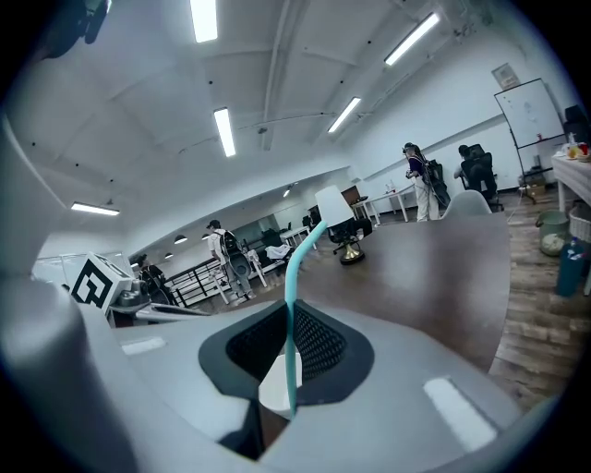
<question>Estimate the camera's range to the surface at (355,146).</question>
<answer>Approximately 390.8 centimeters.</answer>
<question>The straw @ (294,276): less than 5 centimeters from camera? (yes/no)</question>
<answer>No.</answer>
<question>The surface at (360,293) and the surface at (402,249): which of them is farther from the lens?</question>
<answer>The surface at (402,249).</answer>
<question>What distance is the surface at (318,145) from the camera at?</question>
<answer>Approximately 414.8 centimeters.</answer>
